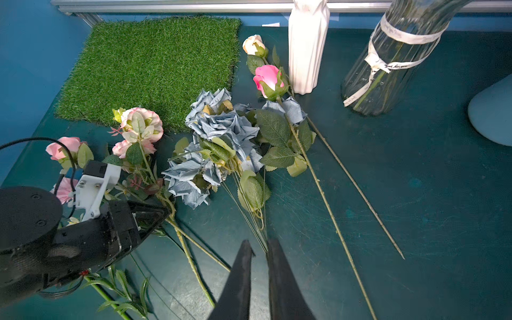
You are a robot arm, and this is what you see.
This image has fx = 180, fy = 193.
- How big is the gap between the gripper tips and the pink rosebud at (x=267, y=71)?
- 27.7 cm
